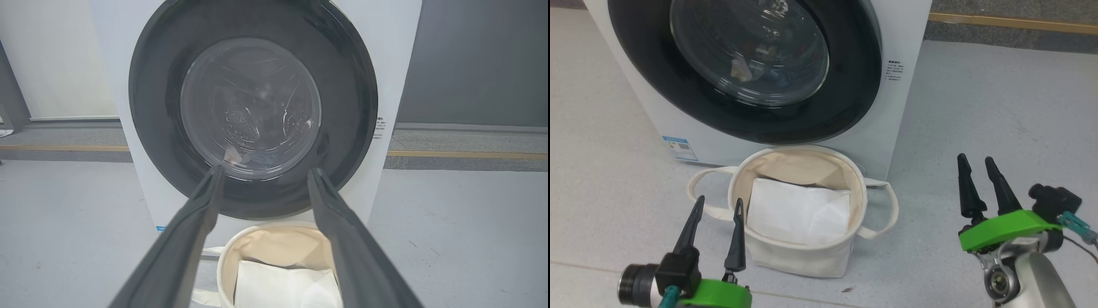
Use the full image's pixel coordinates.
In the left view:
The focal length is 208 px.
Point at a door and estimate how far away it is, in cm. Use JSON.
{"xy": [351, 106], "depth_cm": 38.4}
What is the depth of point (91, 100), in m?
1.315
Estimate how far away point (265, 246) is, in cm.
53.3
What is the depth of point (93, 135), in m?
1.327
